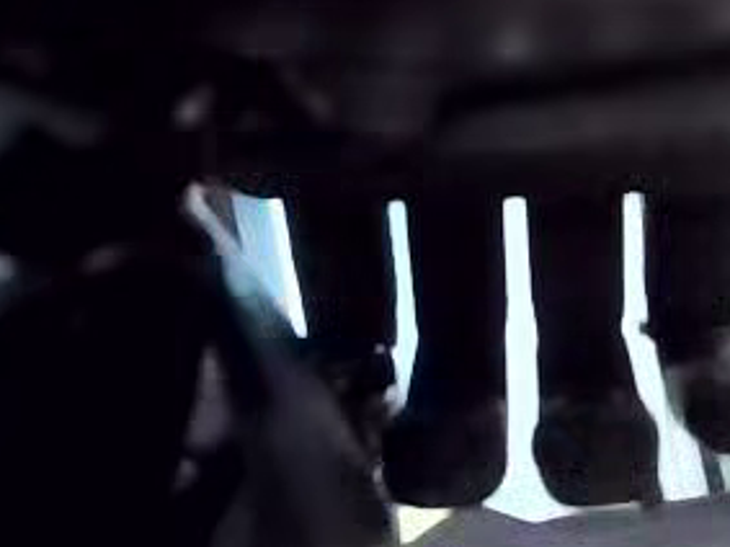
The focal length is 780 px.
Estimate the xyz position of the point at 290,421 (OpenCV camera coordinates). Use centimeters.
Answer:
(-0.8, 1.7, 8.5)

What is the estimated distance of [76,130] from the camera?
6.4 cm

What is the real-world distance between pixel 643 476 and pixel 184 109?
8.4 centimetres

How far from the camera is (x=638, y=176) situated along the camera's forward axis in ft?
0.23

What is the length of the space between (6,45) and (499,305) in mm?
67

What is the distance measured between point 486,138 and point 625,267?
0.05 meters

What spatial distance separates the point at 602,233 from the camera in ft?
0.33

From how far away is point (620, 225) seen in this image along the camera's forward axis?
4.00 inches

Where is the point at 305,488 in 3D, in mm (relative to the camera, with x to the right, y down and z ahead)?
(-6, 23, 83)

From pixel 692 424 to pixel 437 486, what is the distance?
36 millimetres

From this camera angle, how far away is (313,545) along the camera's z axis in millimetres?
79

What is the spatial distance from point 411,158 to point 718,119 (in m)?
0.03

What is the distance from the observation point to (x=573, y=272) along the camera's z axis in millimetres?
105

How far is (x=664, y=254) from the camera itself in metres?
0.10

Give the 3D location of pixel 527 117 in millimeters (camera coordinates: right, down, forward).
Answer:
(13, -12, 64)

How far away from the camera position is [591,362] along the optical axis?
0.11m

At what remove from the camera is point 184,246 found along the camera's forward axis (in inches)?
2.95

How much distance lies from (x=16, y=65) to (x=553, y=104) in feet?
0.13
